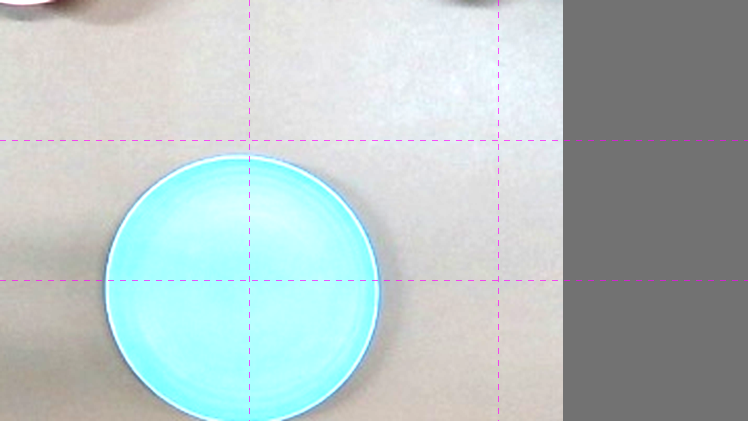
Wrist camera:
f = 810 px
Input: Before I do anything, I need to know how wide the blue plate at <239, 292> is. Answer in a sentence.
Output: I'd estimate 0.202 m.
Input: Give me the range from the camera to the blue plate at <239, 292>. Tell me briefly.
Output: Roughly 0.614 m.
